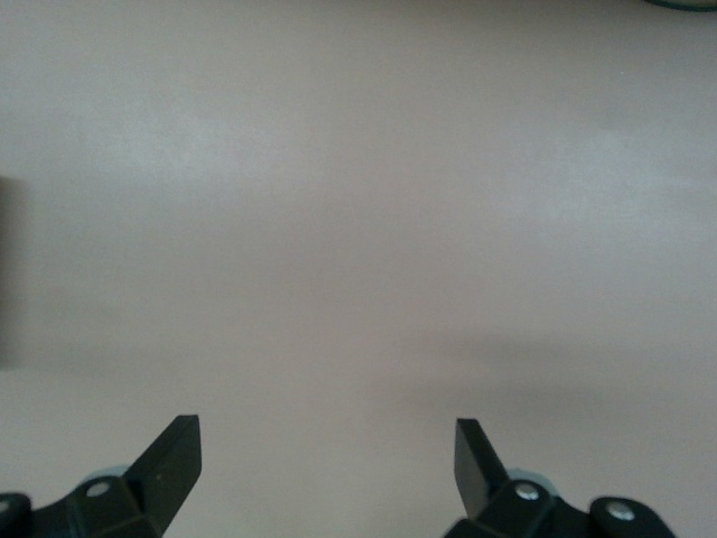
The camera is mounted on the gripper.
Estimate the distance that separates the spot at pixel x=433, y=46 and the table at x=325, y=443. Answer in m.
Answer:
0.541
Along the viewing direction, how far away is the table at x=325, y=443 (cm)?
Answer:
59.5
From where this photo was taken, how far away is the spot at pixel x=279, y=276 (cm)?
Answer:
56.9
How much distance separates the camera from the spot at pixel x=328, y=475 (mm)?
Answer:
601
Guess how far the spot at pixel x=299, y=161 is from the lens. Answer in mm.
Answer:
554
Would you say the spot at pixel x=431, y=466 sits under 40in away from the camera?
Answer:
Yep.
